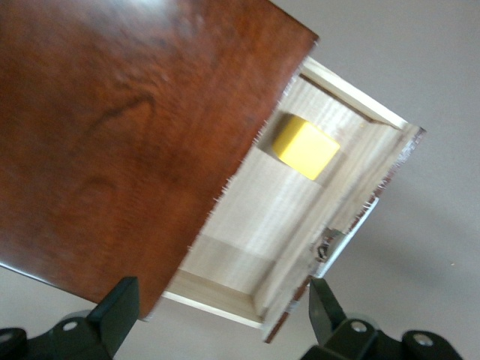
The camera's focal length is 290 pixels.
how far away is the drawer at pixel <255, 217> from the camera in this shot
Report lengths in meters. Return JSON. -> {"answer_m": 0.392}
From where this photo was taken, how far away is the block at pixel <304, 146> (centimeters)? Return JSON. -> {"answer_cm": 30.9}
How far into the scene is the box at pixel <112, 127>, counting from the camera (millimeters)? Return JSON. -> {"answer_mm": 254}
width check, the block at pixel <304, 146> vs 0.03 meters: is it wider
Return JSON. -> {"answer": true}
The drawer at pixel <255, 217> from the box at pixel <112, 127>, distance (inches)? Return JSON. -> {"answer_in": 8.4}
